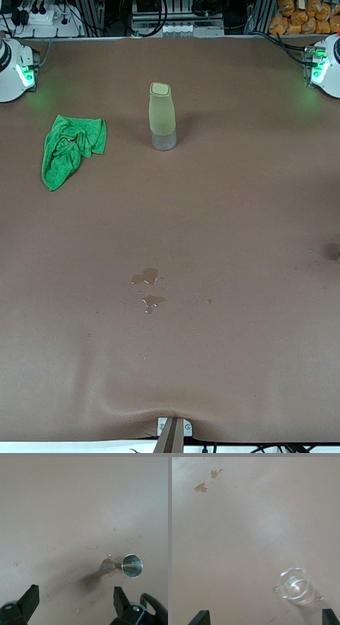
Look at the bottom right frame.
1. Gripper needs to go left or right to reach the cup at pixel (292,585)?
Right
2. How far does the arm still need to advance before the fingertips are even with the cup at pixel (292,585)?
18.2 cm
